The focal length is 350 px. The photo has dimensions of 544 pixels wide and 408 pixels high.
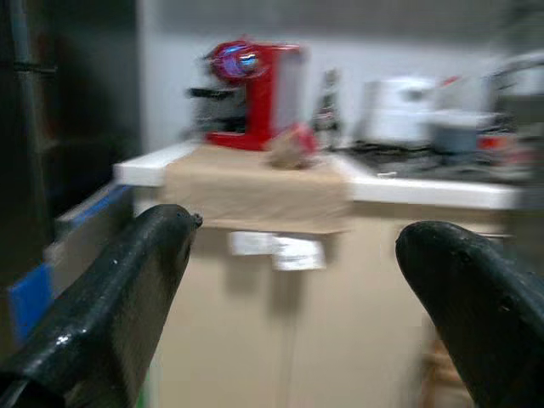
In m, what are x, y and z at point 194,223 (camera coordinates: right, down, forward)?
(-0.023, 0.007, 0.103)

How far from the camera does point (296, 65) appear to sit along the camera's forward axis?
0.89 m

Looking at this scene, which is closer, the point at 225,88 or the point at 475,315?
the point at 475,315

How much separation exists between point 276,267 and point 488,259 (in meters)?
0.59

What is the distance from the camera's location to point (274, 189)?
0.58m

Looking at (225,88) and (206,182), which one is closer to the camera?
(206,182)

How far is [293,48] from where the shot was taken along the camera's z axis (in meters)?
0.87

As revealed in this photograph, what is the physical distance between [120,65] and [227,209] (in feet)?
1.85

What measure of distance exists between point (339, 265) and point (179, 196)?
318mm

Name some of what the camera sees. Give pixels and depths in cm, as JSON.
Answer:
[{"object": "red coffee machine", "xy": [252, 94], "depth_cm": 88.2}]

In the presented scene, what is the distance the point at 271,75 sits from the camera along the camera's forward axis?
0.86m

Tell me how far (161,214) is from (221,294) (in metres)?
0.60

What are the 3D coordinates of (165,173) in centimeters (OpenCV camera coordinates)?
(-17.8, -4.2, 57.5)

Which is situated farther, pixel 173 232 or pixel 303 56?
pixel 303 56

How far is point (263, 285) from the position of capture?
65.3 cm

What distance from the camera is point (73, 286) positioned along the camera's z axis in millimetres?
62

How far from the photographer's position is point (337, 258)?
64.4cm

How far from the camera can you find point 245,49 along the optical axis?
84.7 cm
